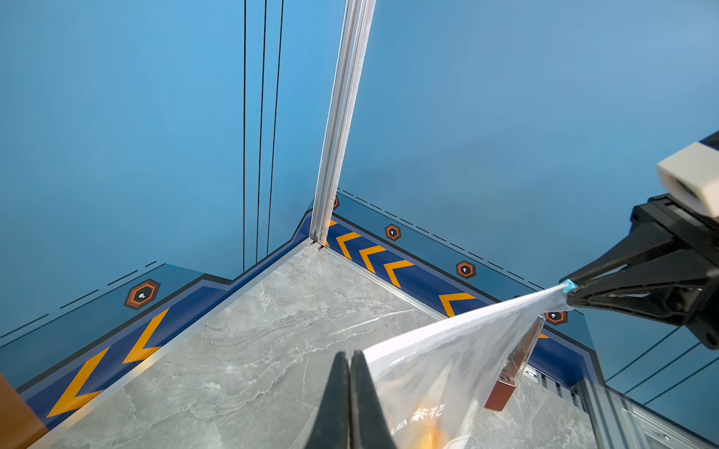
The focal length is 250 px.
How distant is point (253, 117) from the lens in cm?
42.0

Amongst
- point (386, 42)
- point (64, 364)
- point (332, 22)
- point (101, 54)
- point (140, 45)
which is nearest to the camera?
point (101, 54)

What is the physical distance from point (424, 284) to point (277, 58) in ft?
1.953

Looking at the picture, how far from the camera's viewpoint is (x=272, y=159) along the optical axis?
1.654 ft

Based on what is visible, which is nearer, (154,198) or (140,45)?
(140,45)

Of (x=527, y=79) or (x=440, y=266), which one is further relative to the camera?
(x=440, y=266)

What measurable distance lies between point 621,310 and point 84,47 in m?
0.519

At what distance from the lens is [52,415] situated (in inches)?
12.76

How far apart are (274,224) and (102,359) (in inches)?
13.76

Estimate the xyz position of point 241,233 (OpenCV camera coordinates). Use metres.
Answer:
(-0.242, 0.017, 0.514)

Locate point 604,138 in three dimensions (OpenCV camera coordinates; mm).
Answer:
(410, -135, 439)

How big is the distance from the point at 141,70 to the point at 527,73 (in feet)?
1.859

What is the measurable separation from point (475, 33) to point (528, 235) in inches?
15.08

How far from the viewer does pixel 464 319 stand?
0.133m

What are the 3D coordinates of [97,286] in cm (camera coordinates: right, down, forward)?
(-33.0, 7.3, 31.0)

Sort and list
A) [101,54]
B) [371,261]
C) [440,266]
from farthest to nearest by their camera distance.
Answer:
[371,261], [440,266], [101,54]

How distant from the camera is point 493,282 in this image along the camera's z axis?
61.8cm

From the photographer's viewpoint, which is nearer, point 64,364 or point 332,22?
point 64,364

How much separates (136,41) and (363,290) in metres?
0.565

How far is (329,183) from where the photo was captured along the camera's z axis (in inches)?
27.62

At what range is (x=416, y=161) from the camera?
595 mm

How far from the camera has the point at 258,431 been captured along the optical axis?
0.369 meters

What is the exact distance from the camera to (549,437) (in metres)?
0.475
